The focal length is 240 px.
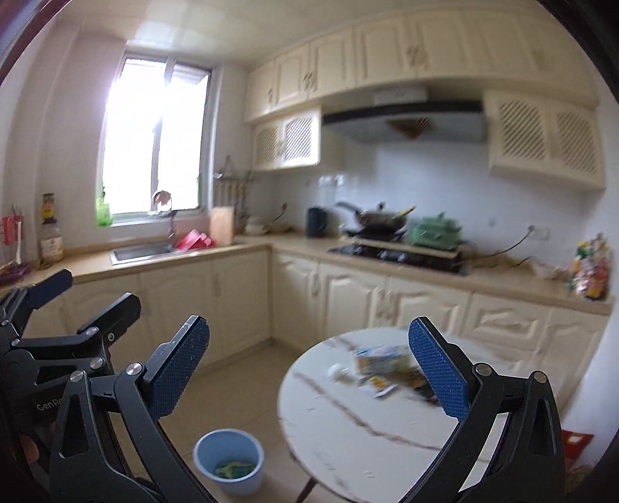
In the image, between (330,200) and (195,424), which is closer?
(195,424)

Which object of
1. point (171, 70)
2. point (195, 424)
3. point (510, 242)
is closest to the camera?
point (195, 424)

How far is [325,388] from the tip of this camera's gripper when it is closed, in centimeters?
40.3

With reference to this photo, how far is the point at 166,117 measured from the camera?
1.492m

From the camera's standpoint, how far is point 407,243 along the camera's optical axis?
45.90 inches

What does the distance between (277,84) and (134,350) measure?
207.8 centimetres

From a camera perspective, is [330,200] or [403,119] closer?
[403,119]

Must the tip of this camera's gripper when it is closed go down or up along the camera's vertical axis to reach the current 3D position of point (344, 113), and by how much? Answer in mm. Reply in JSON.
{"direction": "up", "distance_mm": 807}

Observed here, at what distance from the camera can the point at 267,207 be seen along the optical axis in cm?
222.4

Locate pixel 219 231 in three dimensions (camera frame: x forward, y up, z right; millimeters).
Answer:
(1567, 119, -596)

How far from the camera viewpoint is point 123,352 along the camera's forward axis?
863mm

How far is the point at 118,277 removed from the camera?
839mm

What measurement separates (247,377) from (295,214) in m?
1.424

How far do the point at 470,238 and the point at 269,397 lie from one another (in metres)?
1.580

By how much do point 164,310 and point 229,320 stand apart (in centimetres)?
45.3

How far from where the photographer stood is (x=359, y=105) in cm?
142.3

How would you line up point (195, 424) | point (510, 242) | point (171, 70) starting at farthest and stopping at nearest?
point (171, 70), point (510, 242), point (195, 424)

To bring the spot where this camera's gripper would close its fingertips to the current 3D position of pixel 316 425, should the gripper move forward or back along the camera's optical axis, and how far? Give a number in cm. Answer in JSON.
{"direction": "forward", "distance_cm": 20.8}

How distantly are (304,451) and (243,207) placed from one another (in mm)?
1960

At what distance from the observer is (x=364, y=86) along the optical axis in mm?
1143

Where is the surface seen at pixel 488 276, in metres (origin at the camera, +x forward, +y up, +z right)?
(0.910, -0.134, 0.888)

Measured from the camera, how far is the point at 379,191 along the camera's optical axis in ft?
5.407

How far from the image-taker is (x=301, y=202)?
2.107 meters

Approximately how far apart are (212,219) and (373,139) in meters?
1.284

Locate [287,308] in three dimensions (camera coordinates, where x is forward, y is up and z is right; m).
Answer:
(1.566, -0.400, -0.128)

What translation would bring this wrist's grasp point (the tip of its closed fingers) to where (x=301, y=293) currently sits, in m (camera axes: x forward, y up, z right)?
(1.336, -0.242, -0.033)

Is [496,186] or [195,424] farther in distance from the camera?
[496,186]
